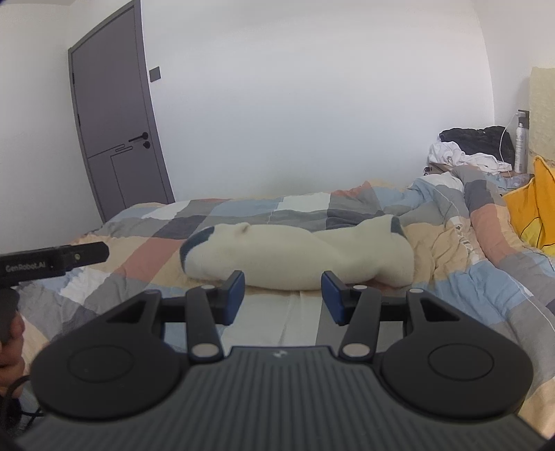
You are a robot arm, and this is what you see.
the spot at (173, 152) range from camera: 1.5 meters
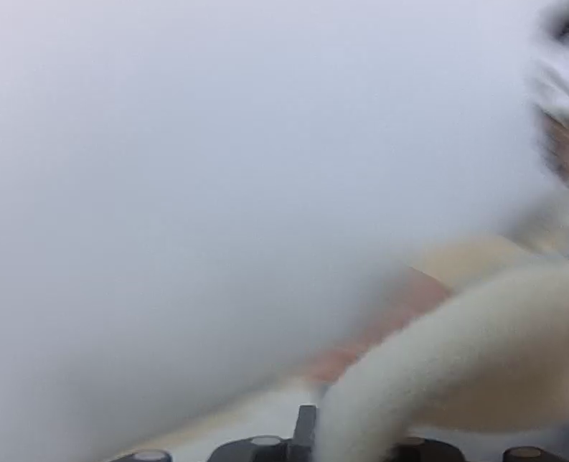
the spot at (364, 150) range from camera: 0.8 meters
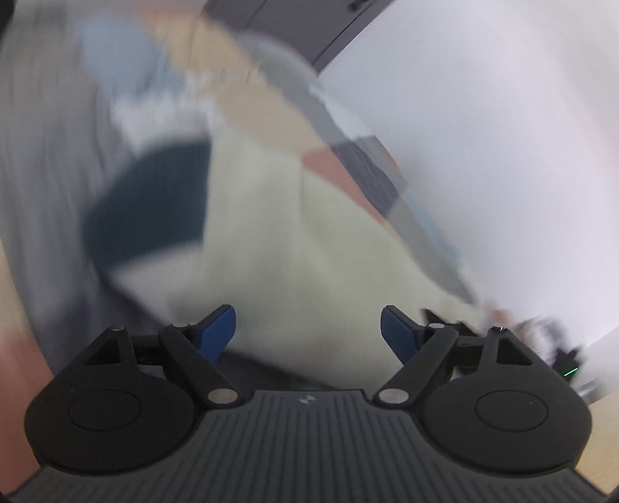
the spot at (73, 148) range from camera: 0.2 meters
